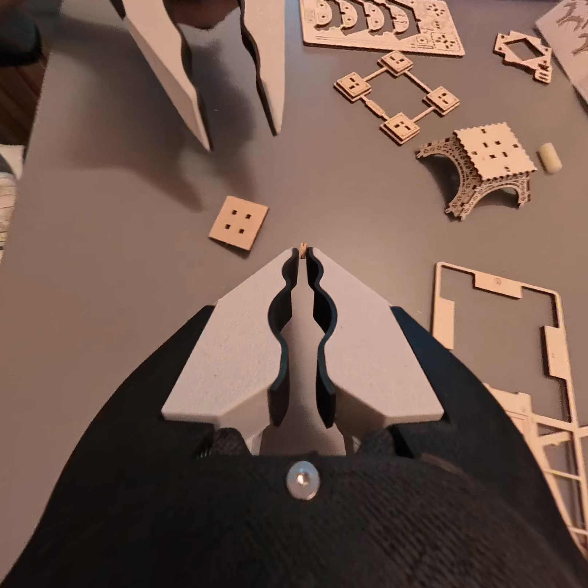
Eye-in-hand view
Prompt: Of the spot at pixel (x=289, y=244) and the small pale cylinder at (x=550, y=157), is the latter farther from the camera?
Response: yes

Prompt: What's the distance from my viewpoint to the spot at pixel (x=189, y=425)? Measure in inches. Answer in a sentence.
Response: Along the camera's viewing axis, the spot at pixel (x=189, y=425) is 2.5 in out.

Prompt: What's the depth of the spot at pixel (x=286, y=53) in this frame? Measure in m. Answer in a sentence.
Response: The depth of the spot at pixel (x=286, y=53) is 0.258 m.

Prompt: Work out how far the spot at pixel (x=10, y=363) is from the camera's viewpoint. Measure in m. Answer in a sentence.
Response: Relative to the camera, the spot at pixel (x=10, y=363) sits at a depth of 0.166 m.

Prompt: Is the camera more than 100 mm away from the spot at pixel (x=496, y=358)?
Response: yes

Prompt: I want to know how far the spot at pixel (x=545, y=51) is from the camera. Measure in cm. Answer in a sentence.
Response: The distance between the lens and the spot at pixel (x=545, y=51) is 28.8 cm.

